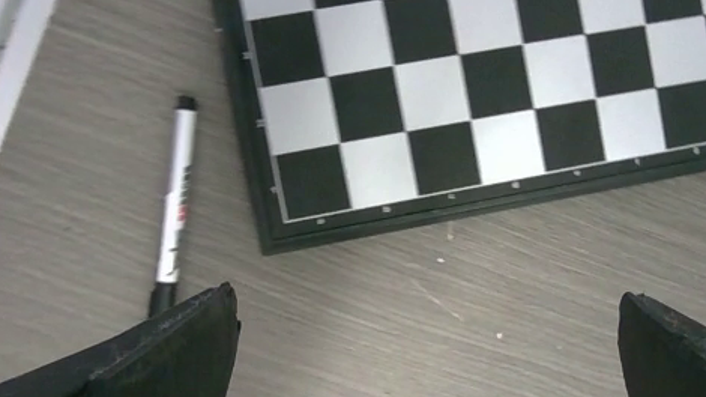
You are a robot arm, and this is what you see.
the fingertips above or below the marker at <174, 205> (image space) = below
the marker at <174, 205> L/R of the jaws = left
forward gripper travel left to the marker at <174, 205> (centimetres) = 14.9
